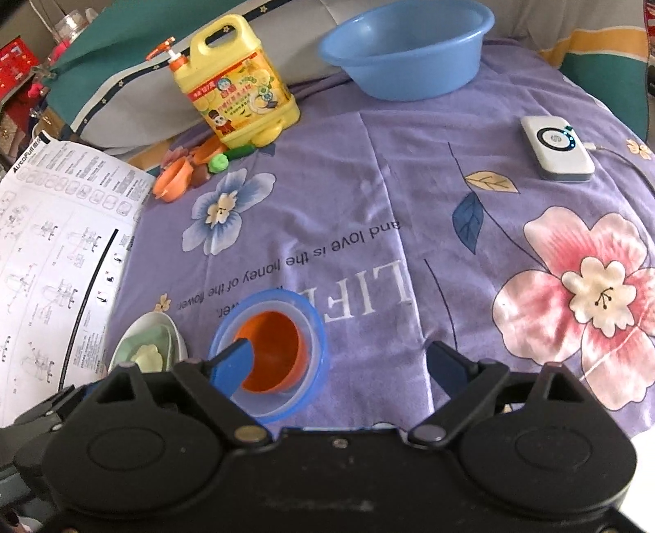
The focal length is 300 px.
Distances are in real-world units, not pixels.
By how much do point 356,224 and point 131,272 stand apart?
17.07 inches

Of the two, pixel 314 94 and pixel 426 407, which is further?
pixel 314 94

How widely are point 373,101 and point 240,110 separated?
0.216 meters

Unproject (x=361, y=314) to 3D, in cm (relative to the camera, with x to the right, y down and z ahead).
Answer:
(1.8, 3.5, 24.5)

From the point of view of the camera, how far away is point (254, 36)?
1.155 feet

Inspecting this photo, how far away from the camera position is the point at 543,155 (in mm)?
225

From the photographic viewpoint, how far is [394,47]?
0.445 meters

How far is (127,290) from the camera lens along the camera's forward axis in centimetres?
43.7

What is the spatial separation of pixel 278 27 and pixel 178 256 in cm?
46.4

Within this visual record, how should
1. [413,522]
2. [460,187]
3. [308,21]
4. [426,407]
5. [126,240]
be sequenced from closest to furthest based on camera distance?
[413,522] → [426,407] → [460,187] → [308,21] → [126,240]

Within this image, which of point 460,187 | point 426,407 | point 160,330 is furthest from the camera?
point 160,330

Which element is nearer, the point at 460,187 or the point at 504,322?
the point at 504,322

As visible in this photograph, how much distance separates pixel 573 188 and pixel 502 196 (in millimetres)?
75

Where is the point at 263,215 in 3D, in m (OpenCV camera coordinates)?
(-0.094, -0.068, 0.365)

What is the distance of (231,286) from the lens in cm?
32.3

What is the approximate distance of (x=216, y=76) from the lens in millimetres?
374

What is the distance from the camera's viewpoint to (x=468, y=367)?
9.4 cm

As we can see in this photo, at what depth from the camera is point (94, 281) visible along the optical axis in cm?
46.2

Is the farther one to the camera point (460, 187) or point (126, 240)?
point (126, 240)

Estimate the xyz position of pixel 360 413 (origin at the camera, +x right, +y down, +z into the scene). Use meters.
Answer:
(0.015, 0.103, 0.202)

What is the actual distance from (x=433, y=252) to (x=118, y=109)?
0.755 metres

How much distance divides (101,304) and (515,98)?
0.767 metres

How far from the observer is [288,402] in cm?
19.1
